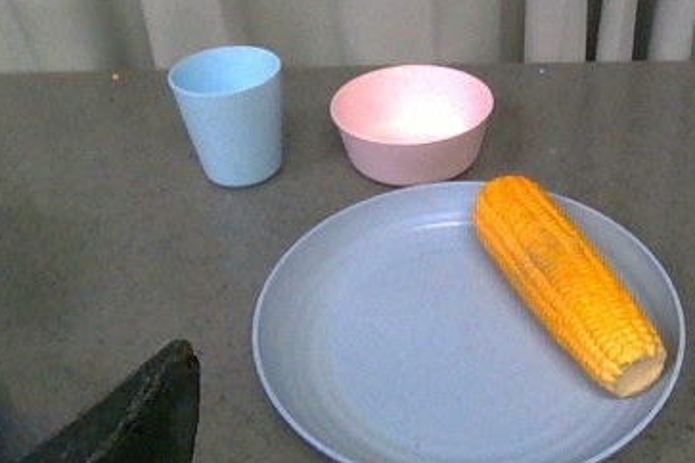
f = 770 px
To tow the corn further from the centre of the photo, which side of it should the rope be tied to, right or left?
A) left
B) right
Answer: B)
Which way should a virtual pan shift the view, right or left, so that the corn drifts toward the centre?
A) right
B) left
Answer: A)
